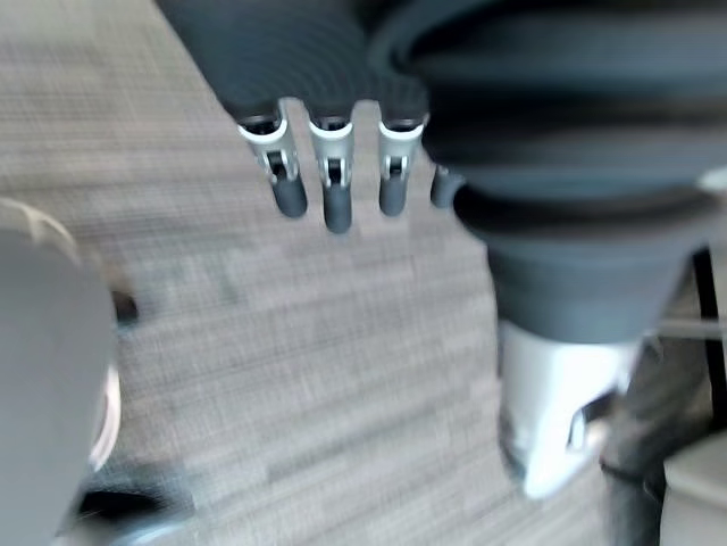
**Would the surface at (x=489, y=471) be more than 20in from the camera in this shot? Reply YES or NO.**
YES.

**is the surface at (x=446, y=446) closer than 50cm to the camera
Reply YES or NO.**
NO.

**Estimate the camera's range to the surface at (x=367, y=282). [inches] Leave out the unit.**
25.3

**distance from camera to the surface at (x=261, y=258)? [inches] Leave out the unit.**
21.9

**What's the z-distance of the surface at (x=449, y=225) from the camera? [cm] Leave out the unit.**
72.8

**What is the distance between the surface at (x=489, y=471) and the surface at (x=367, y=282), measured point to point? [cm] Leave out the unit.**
51.1

